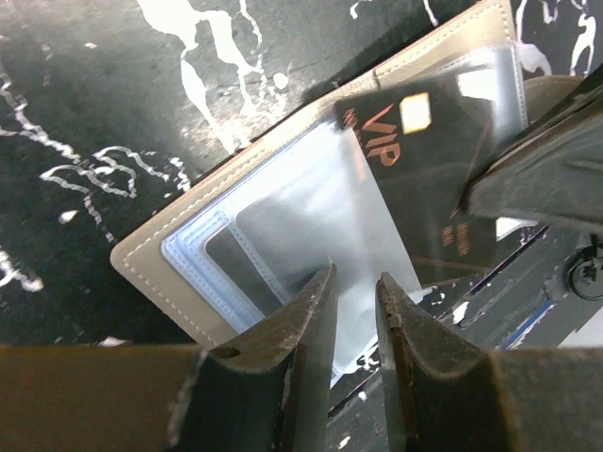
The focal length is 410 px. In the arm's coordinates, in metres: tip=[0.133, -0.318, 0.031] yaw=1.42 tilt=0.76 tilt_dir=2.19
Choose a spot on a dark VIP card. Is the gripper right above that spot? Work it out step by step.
Dark VIP card: at (426, 122)
Where the gripper would land: (343, 271)
Error right in the image ~ 0.027 m
Error up in the image ~ 0.055 m
Image right, in the arm's axes = (cos(yaw), sin(yaw)) = (cos(1.42), sin(1.42)) = (0.150, 0.989)
Image up, in the arm's axes = (-sin(yaw), cos(yaw)) = (-0.989, 0.150)
Move = error right * image right + error up * image up = 0.027 * (0.150, 0.989) + 0.055 * (-0.989, 0.150) = (-0.050, 0.035) m
Goal = tip + move = (0.133, -0.318) + (-0.050, 0.035) = (0.083, -0.283) m
Length of the move = sqrt((-0.050)**2 + 0.035**2) = 0.061 m
Lined up (within 0.02 m)? 0.061 >= 0.02, so no
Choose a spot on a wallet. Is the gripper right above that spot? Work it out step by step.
Wallet: at (145, 256)
Where the gripper would land: (343, 271)
Error right in the image ~ -0.064 m
Error up in the image ~ 0.020 m
Image right, in the arm's axes = (cos(yaw), sin(yaw)) = (cos(1.42), sin(1.42)) = (0.150, 0.989)
Image up, in the arm's axes = (-sin(yaw), cos(yaw)) = (-0.989, 0.150)
Move = error right * image right + error up * image up = -0.064 * (0.150, 0.989) + 0.020 * (-0.989, 0.150) = (-0.029, -0.060) m
Goal = tip + move = (0.133, -0.318) + (-0.029, -0.060) = (0.104, -0.378) m
Length of the move = sqrt((-0.029)**2 + (-0.060)**2) = 0.067 m
Lined up (within 0.02 m)? 0.067 >= 0.02, so no
